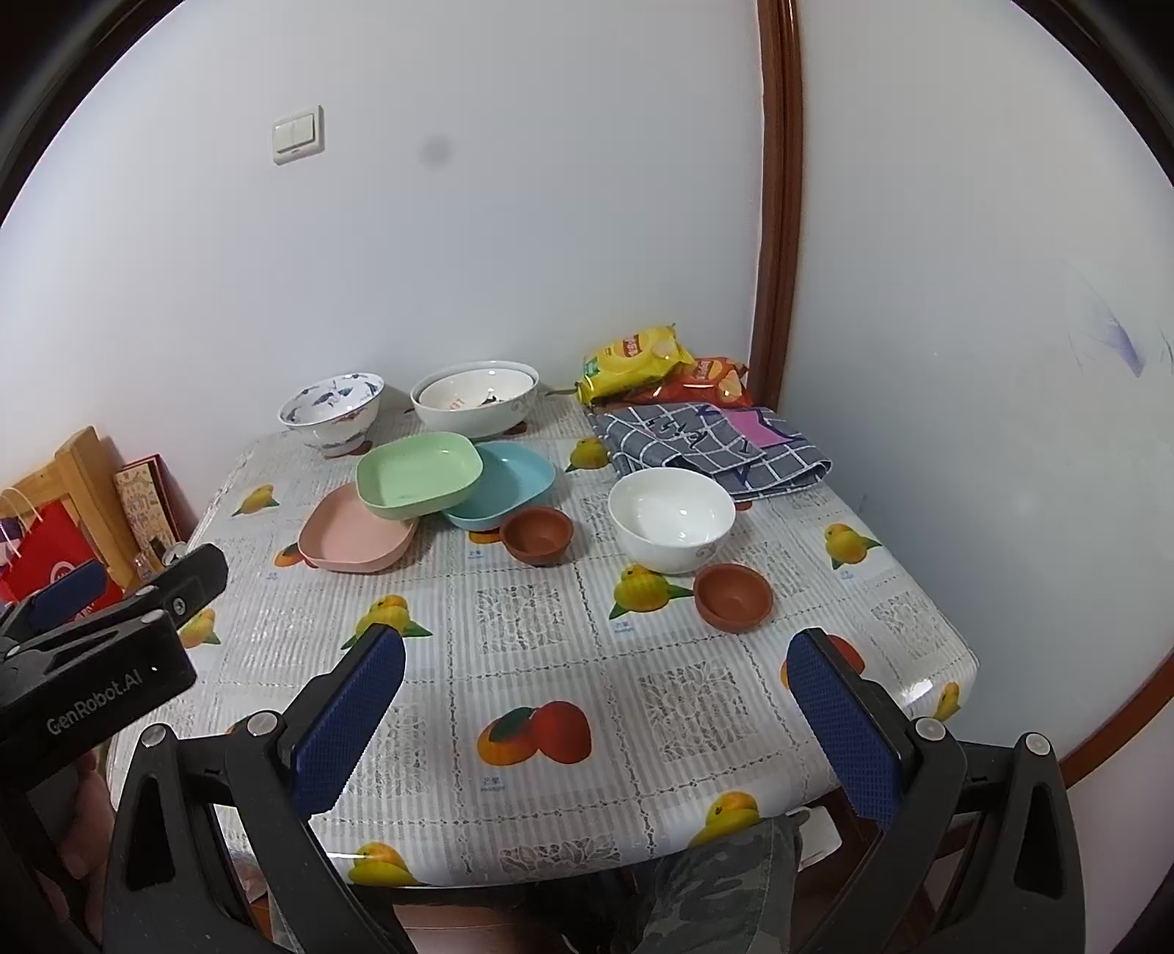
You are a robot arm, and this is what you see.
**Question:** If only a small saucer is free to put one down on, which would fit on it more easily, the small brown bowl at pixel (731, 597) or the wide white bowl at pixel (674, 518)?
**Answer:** The small brown bowl.

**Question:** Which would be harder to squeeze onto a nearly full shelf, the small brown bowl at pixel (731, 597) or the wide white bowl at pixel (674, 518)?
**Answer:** The wide white bowl.

